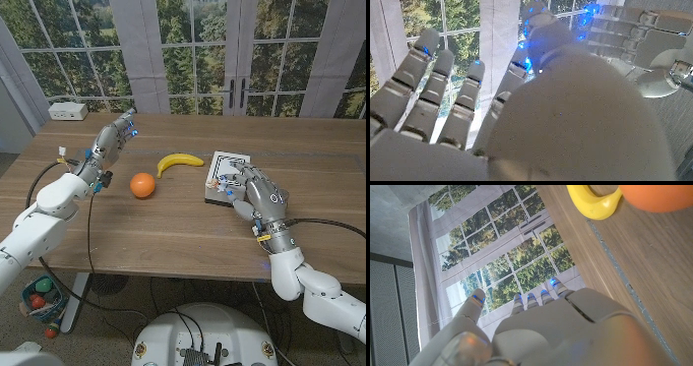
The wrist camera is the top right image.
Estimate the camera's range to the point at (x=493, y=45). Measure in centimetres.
75.6

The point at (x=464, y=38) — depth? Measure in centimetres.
67.8

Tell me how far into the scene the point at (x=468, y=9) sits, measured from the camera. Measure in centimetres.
64.0

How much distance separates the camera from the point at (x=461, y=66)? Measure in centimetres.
71.6

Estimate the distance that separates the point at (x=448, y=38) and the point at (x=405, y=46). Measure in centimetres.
12.8

